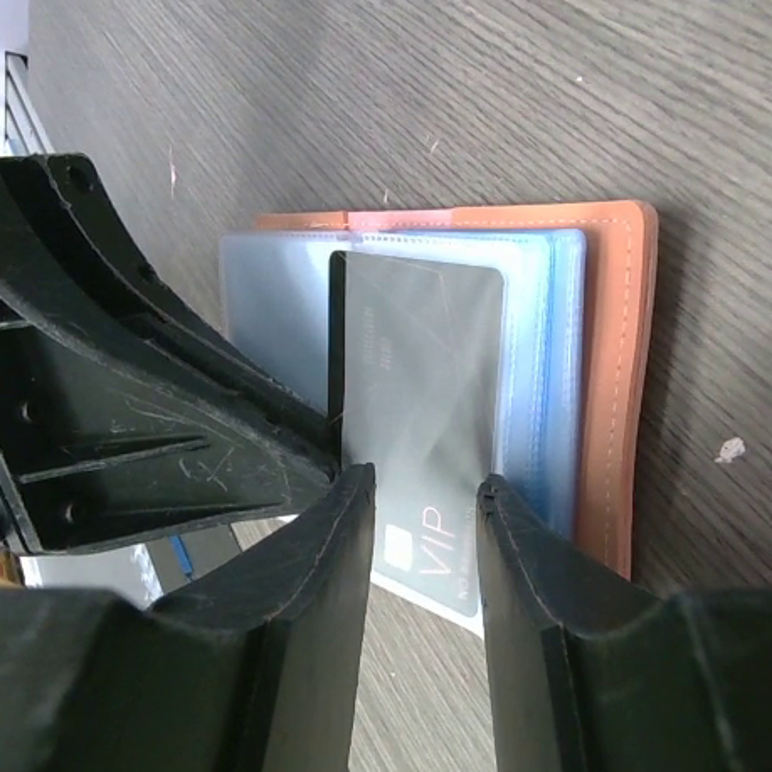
the grey credit card end-to-end length - 8.3 centimeters
the grey credit card depth value - 15.5 centimeters
